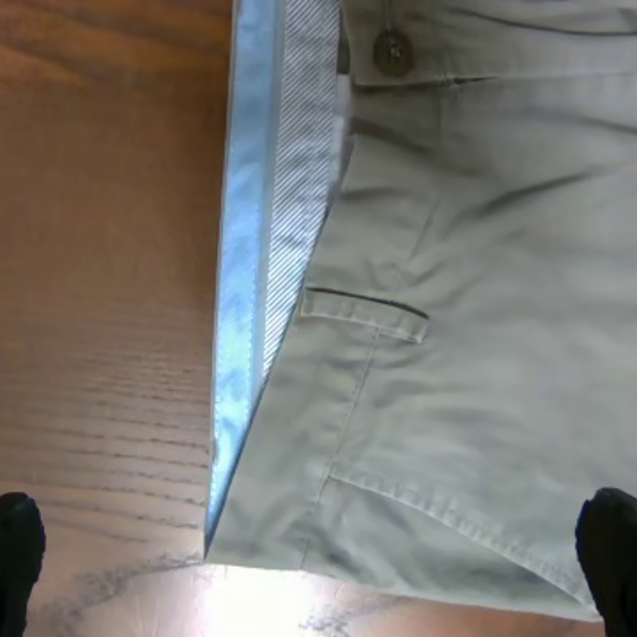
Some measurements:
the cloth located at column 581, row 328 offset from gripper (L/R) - Right by 11 centimeters.
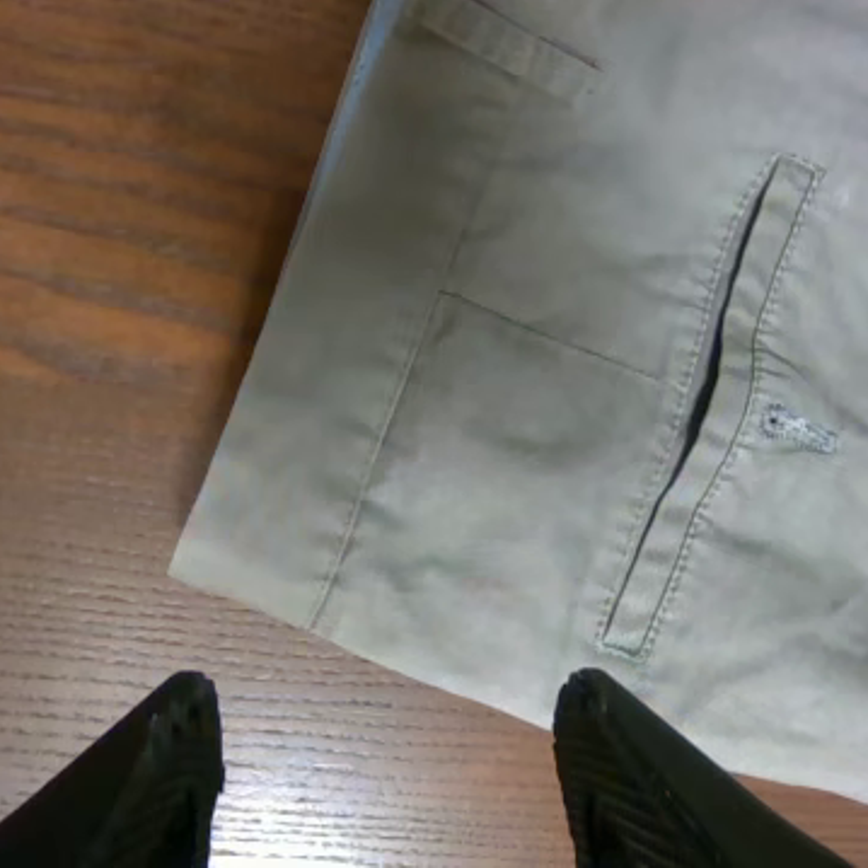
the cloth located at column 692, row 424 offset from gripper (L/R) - Right by 8 centimeters.
